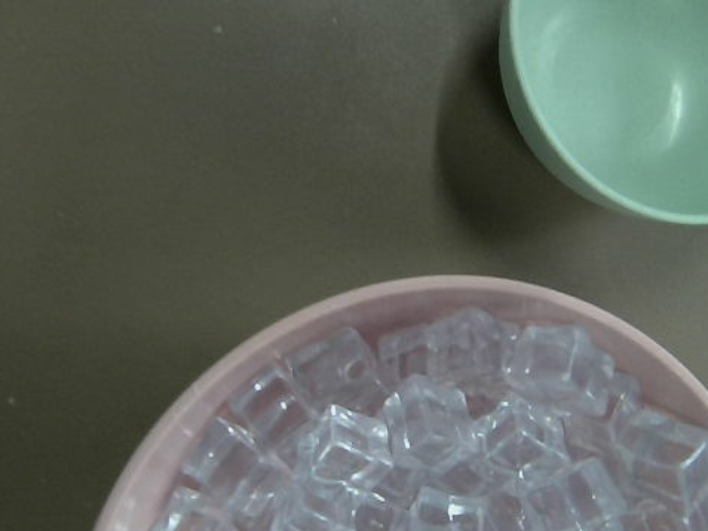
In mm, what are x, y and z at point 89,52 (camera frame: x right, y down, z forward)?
(-102, -82, 269)

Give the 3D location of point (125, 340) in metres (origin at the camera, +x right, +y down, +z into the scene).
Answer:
(-0.088, 0.029, 0.266)

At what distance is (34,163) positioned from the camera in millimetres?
265

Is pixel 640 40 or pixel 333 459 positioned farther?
pixel 640 40

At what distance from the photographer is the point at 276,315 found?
27.4cm

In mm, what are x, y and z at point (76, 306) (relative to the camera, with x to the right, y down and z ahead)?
(-106, 16, 264)

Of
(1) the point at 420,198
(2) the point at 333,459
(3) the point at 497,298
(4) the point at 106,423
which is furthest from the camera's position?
(1) the point at 420,198

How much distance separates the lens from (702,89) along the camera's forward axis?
0.294 meters

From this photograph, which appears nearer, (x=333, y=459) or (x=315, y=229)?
(x=333, y=459)

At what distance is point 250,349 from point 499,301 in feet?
0.242

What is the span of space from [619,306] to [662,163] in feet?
0.209

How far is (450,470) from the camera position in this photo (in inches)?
8.66

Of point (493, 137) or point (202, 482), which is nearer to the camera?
point (202, 482)

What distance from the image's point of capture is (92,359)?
264 mm

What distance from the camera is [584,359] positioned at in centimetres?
20.1

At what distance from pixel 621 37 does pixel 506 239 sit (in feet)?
0.332

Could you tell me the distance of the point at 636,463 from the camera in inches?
8.23

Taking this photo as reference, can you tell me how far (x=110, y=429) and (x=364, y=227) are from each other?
0.126 metres

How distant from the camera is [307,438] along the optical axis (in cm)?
21.7

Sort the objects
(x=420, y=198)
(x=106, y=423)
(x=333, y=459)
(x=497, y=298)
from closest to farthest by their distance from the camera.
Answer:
(x=497, y=298)
(x=333, y=459)
(x=106, y=423)
(x=420, y=198)

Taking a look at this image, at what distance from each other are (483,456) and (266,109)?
0.517 feet

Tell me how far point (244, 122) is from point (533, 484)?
0.568ft

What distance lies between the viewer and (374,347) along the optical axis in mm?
224
